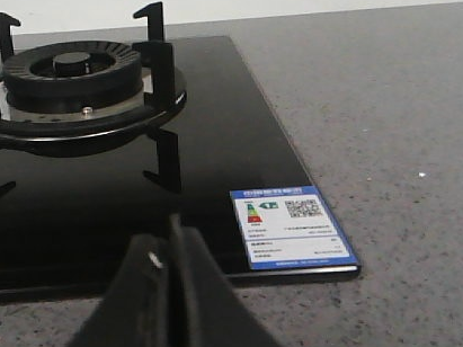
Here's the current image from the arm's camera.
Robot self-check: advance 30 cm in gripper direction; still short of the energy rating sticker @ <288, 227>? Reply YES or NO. NO
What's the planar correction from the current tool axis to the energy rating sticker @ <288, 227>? 5.9 cm to the right, 6.7 cm down
